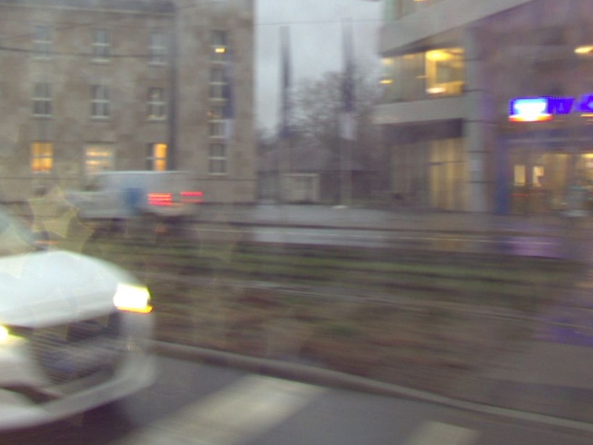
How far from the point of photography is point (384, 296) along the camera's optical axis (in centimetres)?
956

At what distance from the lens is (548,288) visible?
10.4m

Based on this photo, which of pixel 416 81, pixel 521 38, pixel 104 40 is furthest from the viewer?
pixel 104 40

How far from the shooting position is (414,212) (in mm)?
36850

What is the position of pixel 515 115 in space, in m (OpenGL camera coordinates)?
(9.95, 4.79, -35.05)

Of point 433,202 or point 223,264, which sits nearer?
point 223,264

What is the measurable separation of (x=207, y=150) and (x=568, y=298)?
1500 inches

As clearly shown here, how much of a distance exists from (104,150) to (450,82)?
71.0 ft

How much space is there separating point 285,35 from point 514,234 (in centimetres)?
1140

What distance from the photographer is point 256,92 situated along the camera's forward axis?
4746 cm

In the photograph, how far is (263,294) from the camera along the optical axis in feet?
30.4

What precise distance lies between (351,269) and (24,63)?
37.1m

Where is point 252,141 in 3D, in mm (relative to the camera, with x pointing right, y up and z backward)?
(-2887, 5075, -47176)

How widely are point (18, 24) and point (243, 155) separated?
16.1 metres

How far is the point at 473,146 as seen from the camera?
34.5 meters

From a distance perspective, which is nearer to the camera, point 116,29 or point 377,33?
point 377,33

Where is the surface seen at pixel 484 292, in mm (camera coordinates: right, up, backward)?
(2409, -867, -10037)

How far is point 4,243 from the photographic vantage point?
5.30m

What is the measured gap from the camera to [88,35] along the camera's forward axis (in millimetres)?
44870

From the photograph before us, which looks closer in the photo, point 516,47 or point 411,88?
point 516,47

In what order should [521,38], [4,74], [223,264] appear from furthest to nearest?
[4,74] > [521,38] > [223,264]

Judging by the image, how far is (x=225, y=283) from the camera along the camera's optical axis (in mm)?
10486

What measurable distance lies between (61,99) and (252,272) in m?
36.2
